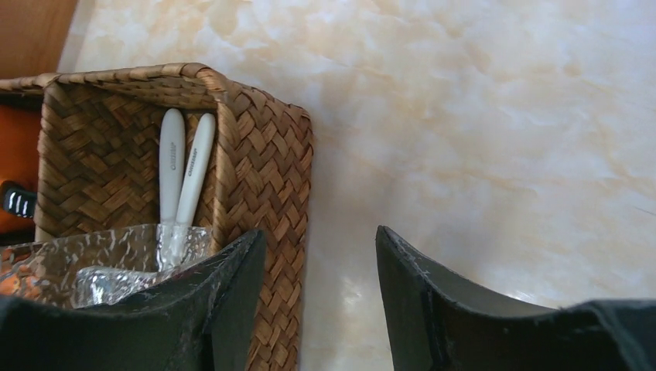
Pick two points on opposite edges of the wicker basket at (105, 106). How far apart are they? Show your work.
Physical span ≈ 13.5 cm
Opposite edges: (38, 203), (306, 222)
Span in pixels = sqrt((306 - 38)^2 + (222 - 203)^2) = 269 px
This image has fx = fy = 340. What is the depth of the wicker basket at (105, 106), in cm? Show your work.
Depth = focal length * physical span / span in pixels = 340 * 13.5 / 269 = 17.1 cm
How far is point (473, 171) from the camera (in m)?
0.17
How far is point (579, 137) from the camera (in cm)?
14.9
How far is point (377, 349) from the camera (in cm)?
18.2
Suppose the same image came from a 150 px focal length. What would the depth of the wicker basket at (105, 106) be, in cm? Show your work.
Depth = focal length * physical span / span in pixels = 150 * 13.5 / 269 = 7.5 cm
